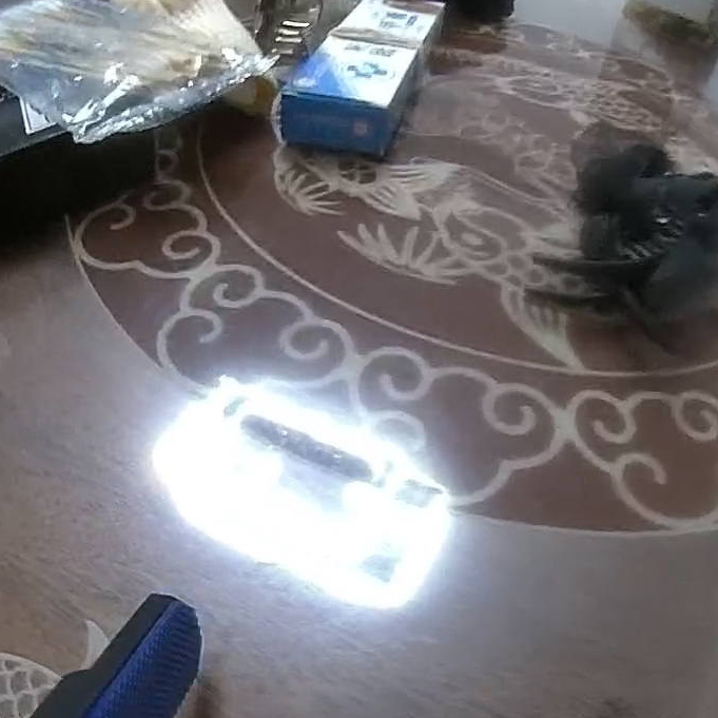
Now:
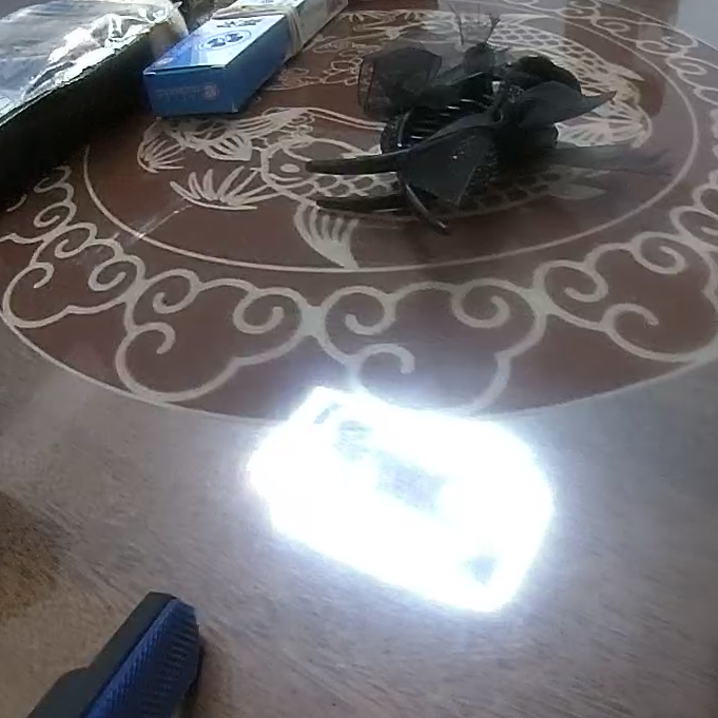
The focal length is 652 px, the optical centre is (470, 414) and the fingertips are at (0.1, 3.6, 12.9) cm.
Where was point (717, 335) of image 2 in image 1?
out of view
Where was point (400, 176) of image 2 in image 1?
[615, 282]
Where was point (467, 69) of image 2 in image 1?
[655, 175]
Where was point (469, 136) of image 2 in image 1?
[683, 254]
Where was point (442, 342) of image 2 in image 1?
[679, 453]
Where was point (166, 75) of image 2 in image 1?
[310, 100]
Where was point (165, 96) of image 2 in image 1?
[304, 123]
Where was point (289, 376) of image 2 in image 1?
[565, 484]
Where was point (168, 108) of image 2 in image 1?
[302, 135]
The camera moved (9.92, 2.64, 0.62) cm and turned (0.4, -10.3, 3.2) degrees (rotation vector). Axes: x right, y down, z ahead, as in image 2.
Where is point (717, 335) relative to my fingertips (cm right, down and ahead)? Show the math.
In image 1: out of view, so can't triangulate
Depth: about 16.4 cm
Right of the camera: about 6.6 cm
Down from the camera: about -2.1 cm
From the fingertips = (right, down, depth) - fingertips = (6.6, -2.1, 16.4) - (0.1, 3.6, 12.9) = (6.5, -5.7, 3.5) cm
Would the fingertips close on that exact spot? no
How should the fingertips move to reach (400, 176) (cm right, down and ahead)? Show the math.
In image 1: (615, 282)
Lens distortion: small
With the camera's turn undone = (615, 282) rotated by (-0.4, 10.3, -3.2) degrees = (736, 268)
Shift in x = 736 - 400 = 336 px
Pixels from centre = 736 - 470 = 266 px
Depth = (focal length * move right - pixels from centre * move ahead) / shift = (652 * 9.92 - 266 * 0.62) / 336 = (6467.84 - 164.92) / 336 = 6302.92 / 336 = 18.8 cm
Right of the camera: about -2.1 cm
Down from the camera: about -7.2 cm
From the fingertips = (right, down, depth) - fingertips = (-2.1, -7.2, 18.8) - (0.1, 3.6, 12.9) = (-2.2, -10.8, 5.9) cm
Would the fingertips close on that exact spot? no
